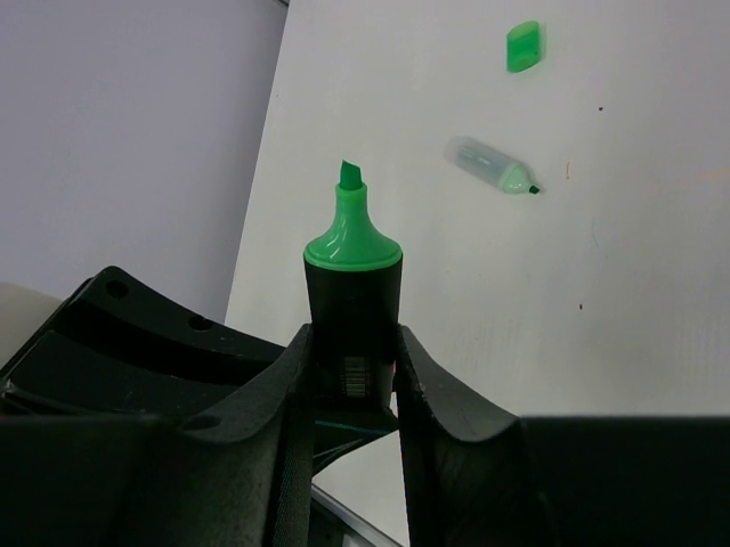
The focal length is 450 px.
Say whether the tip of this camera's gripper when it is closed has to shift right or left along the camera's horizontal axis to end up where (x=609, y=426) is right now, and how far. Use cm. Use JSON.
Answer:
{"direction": "right", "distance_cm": 2.1}

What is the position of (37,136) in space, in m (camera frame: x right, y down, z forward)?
(-0.429, -0.183, 0.581)

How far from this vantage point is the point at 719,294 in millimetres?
233

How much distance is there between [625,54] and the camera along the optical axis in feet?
0.97

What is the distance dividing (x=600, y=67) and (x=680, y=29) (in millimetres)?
47

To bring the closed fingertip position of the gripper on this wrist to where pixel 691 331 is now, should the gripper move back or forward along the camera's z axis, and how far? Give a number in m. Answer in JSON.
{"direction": "forward", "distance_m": 0.090}

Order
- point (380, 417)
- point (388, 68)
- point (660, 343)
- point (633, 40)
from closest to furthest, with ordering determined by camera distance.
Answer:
point (380, 417) → point (660, 343) → point (633, 40) → point (388, 68)

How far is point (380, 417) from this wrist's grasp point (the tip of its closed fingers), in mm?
30

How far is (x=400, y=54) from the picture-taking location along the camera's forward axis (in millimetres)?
486

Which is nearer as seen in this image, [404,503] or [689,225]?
[689,225]

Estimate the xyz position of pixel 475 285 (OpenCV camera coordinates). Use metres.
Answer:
(0.089, 0.008, 0.352)

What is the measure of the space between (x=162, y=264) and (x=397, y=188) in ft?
1.41

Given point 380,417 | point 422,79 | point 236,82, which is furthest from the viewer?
point 236,82

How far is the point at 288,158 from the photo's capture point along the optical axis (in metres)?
0.64

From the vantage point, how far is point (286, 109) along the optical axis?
67.2 centimetres

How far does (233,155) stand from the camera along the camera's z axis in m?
0.76

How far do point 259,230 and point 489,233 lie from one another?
399 millimetres

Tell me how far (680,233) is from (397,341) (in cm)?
21.5

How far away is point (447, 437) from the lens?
62 millimetres

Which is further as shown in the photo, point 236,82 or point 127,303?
point 236,82

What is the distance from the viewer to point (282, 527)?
0.237ft

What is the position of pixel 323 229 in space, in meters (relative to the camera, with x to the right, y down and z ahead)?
(-0.047, -0.054, 0.530)

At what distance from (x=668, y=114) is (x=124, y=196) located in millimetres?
660

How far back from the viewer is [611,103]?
29.7 centimetres

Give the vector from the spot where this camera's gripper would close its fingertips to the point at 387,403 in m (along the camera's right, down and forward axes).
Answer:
(0.011, 0.025, 0.008)

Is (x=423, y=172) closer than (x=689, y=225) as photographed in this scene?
No

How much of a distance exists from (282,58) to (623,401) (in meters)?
0.70
